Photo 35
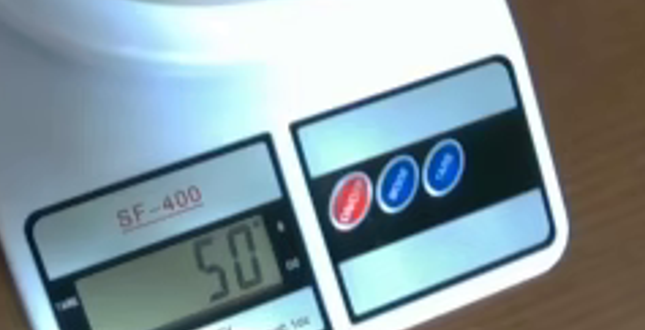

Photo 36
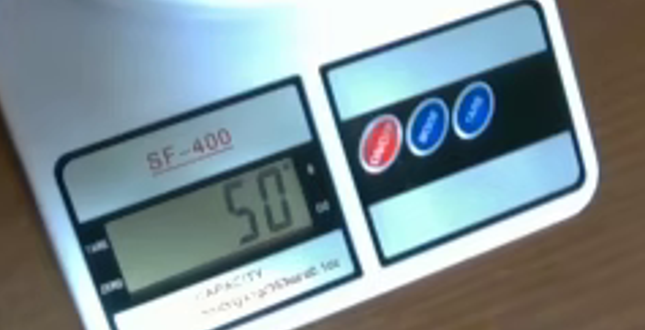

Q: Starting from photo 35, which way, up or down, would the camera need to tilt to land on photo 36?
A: down
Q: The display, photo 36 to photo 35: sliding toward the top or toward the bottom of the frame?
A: toward the bottom
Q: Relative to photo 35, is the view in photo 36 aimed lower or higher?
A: lower
